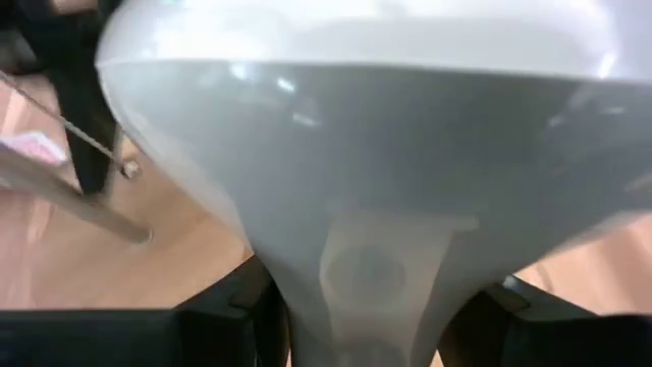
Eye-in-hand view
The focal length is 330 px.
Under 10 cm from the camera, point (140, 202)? No.
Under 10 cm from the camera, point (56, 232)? No.
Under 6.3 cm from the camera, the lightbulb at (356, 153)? Yes.
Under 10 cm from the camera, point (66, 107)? No.
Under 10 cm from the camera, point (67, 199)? No.
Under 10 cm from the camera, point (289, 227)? Yes.
